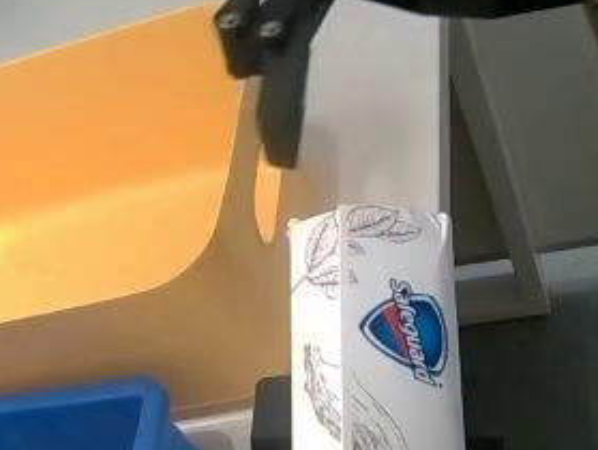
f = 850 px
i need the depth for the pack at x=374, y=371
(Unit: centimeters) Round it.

15 centimeters

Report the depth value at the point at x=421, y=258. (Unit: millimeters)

163 millimeters

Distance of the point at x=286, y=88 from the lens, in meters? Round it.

0.20 meters

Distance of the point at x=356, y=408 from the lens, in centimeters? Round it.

14 centimeters

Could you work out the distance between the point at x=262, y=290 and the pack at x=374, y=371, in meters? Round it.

0.29 meters

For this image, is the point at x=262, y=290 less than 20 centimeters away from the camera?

no

